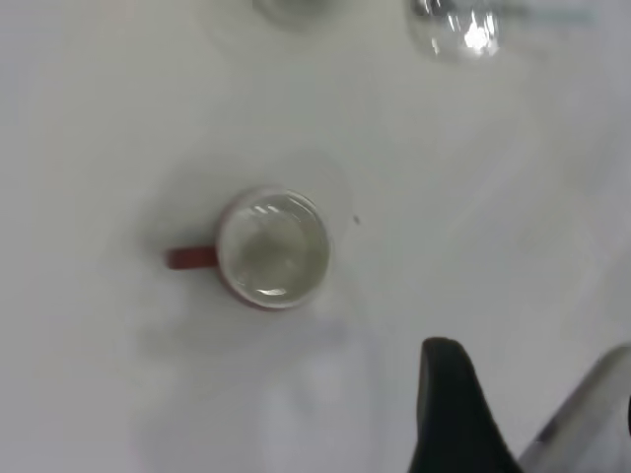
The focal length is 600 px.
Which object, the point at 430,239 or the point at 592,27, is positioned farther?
the point at 592,27

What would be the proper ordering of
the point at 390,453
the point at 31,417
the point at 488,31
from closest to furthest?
the point at 31,417
the point at 390,453
the point at 488,31

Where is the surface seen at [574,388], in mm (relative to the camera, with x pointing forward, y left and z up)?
(556, -230, -133)

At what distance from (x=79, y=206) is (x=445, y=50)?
0.346 m

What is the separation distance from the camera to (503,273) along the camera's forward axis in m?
0.551

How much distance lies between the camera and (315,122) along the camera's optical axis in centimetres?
53.0

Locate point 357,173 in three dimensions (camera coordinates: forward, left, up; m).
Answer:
(0.534, -0.031, 0.062)

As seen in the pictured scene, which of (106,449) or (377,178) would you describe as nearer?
(106,449)

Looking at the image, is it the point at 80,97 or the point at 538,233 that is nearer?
the point at 80,97

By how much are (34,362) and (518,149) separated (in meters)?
0.453

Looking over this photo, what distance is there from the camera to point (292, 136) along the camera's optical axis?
526mm

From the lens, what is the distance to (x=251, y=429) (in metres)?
0.505

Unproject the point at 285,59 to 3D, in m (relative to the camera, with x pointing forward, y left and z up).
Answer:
(0.528, 0.032, 0.161)

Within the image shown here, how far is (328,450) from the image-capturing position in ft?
1.689

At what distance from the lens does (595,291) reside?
565 millimetres

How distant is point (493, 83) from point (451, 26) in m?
0.065

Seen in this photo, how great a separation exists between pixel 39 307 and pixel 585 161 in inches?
19.48

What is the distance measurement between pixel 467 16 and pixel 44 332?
1.497ft

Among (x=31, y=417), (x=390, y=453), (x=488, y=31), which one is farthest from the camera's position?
(x=488, y=31)

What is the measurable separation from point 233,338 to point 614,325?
0.352 m

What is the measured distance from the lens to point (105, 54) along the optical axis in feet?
1.650

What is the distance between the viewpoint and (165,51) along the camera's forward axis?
511mm

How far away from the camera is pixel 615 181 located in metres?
0.575
